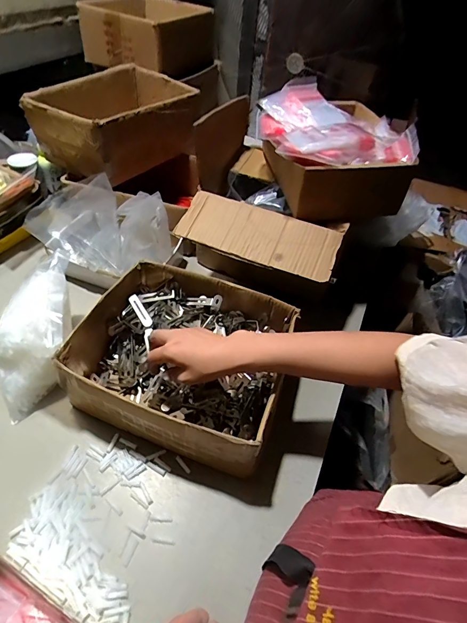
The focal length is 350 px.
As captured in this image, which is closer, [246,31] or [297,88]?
[297,88]

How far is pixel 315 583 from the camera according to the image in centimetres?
27.8

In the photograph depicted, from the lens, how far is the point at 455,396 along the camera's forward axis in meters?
0.29

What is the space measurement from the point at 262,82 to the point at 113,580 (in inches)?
100.73

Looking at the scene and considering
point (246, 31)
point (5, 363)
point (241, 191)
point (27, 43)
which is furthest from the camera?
point (246, 31)

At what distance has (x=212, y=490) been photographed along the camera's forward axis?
51.1 cm

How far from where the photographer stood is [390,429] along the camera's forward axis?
97.1cm

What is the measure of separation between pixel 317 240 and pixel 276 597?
20.07 inches

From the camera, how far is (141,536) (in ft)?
1.52

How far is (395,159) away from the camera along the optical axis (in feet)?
2.09

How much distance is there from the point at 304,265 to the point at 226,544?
432mm

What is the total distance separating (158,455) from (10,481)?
0.668 feet

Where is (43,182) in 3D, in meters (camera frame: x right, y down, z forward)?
(-0.480, -0.326, 0.895)

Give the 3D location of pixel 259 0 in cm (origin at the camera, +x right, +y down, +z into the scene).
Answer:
(12.8, -154.0, 175.1)

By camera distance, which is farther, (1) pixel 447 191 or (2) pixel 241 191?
(1) pixel 447 191

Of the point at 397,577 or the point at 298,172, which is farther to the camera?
the point at 298,172

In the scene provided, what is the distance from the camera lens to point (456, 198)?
142.8cm

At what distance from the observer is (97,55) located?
94.8cm

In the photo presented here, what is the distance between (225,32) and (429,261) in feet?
5.80

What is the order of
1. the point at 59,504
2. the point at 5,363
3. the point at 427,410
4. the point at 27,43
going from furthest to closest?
the point at 27,43, the point at 5,363, the point at 59,504, the point at 427,410

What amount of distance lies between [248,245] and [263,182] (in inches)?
8.53

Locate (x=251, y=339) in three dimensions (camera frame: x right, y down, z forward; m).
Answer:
(0.024, 0.037, 0.465)

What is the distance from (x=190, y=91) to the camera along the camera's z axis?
0.88 meters
